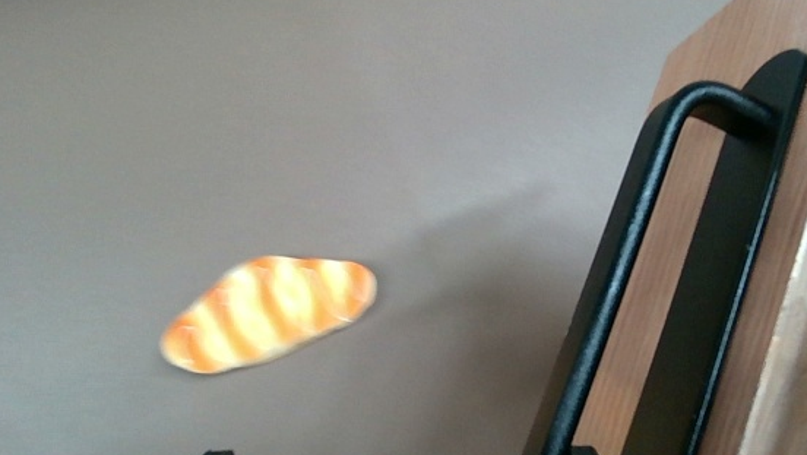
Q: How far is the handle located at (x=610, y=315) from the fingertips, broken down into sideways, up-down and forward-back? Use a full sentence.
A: For the tool tip to get to the handle located at (x=610, y=315), move it 6cm right, 4cm up and 1cm back.
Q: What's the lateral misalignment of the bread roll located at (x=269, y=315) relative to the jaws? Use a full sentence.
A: The off-center distance of the bread roll located at (x=269, y=315) from the gripper centerline is 10cm left.
